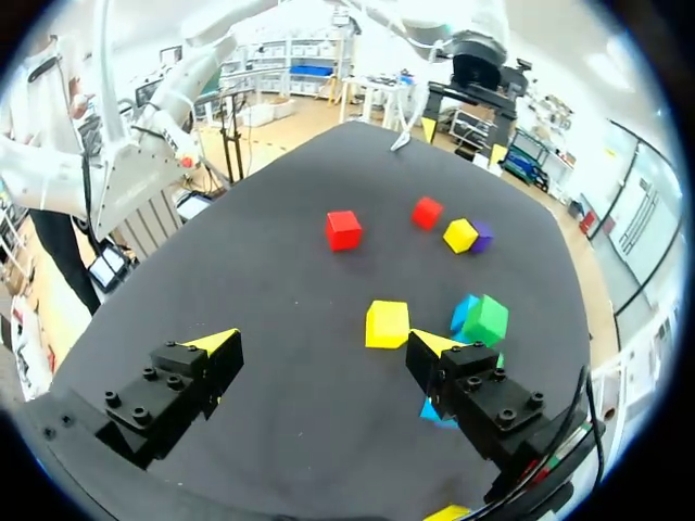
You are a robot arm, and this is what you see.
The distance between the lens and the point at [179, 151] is 0.4 m.
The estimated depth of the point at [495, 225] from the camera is 0.3 m.
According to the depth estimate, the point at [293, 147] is 2.2 m from the camera.
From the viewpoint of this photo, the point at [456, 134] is 2.9 m away.
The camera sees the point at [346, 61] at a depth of 3.0 m.
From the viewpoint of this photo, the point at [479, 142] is 2.7 m away.
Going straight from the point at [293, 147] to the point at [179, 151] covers 2.0 m.
